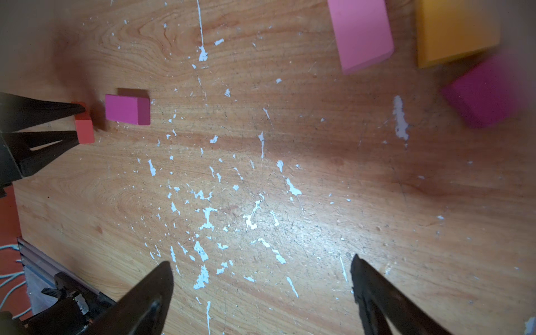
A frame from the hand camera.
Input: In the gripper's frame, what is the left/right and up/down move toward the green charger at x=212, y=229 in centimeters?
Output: Not in the image.
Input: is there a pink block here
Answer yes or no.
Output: Yes.
